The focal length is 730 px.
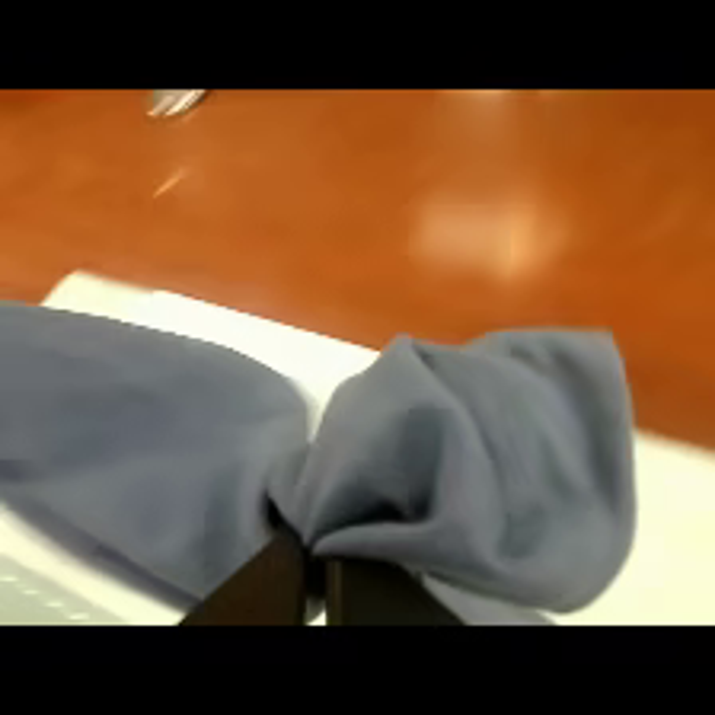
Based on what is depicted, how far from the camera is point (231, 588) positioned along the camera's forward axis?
0.146 m
